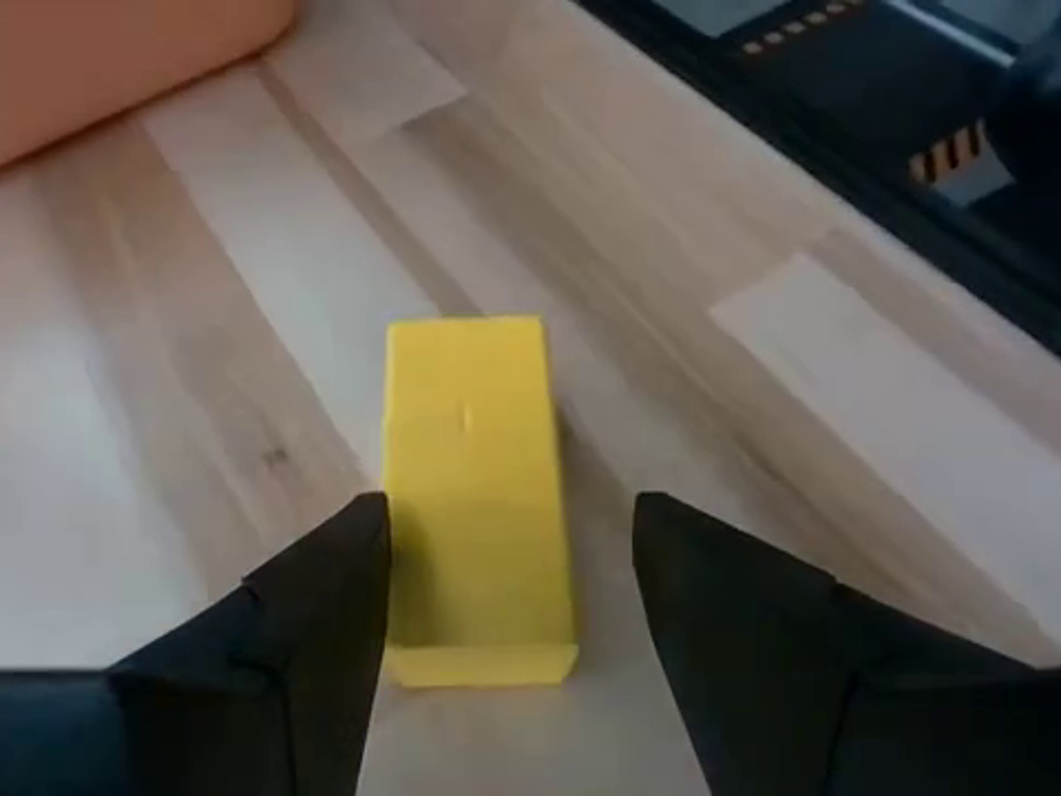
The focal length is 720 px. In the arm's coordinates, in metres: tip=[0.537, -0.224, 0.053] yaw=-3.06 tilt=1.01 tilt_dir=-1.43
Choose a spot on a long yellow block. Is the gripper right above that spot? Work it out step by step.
Long yellow block: at (478, 491)
Spot straight below the gripper: (510, 538)
Gap right in the image ≈ -0.005 m
Gap up in the image ≈ 0.007 m
Image right, in the arm's axes = (cos(yaw), sin(yaw)) = (cos(-3.06), sin(-3.06)) = (-0.997, -0.082)
Image up, in the arm's axes = (-sin(yaw), cos(yaw)) = (0.082, -0.997)
Move = gap right * image right + gap up * image up = -0.005 * (-0.997, -0.082) + 0.007 * (0.082, -0.997) = (0.006, -0.007) m
New position = tip + move = (0.537, -0.224) + (0.006, -0.007) = (0.543, -0.231) m
Distance to move = sqrt(0.006^2 + (-0.007)^2) = 0.009 m
Lined up (within 0.02 m)? 0.009 < 0.02, so yes
